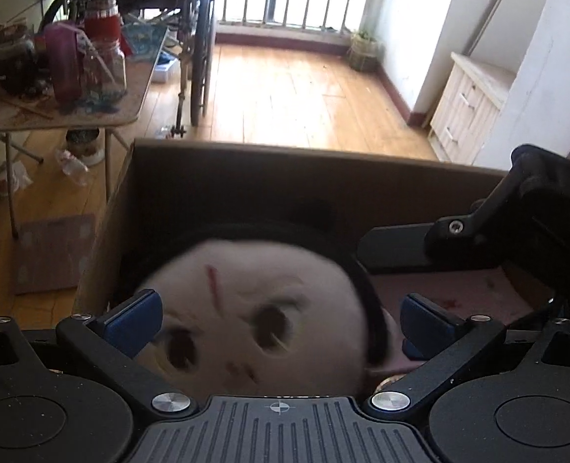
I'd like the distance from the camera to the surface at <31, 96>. Roughly 61.8 centimeters from the viewpoint.
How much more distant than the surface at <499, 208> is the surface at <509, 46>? 124.3 centimeters behind.
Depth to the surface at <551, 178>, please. Estimated at 10.6 centimeters.
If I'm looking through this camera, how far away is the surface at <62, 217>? The surface at <62, 217> sits about 101.4 centimeters away.
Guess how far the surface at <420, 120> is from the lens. The depth is 172.5 centimeters.
